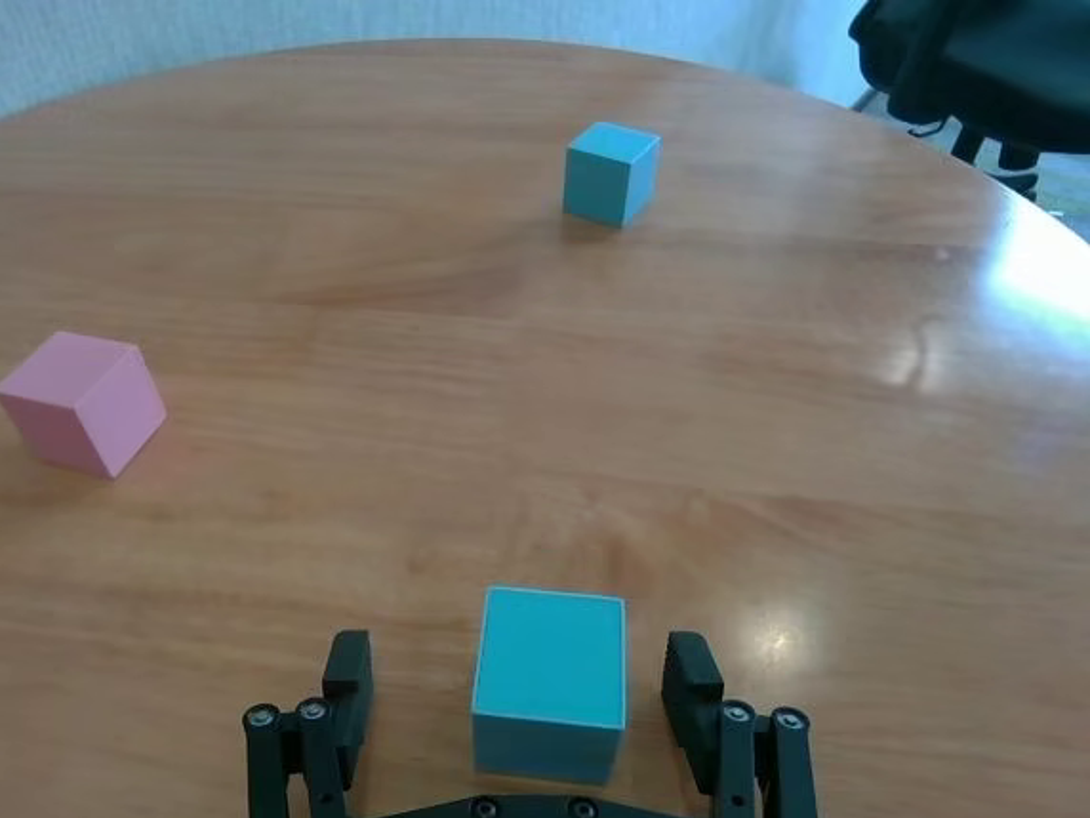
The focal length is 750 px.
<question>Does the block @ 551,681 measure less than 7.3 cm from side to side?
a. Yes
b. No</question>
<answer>a</answer>
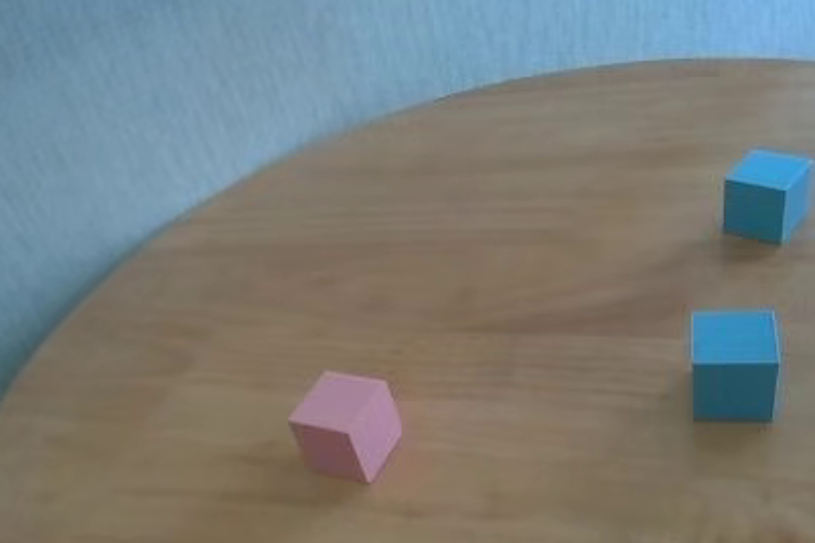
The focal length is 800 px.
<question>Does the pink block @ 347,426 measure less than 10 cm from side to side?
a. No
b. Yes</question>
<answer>b</answer>
